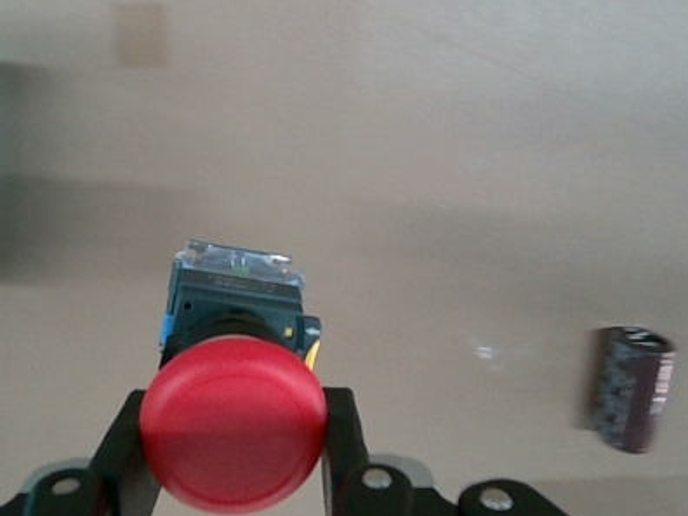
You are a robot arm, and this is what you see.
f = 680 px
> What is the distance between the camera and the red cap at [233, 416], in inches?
About 5.2 inches.
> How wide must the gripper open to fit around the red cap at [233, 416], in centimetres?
About 3.7 centimetres.
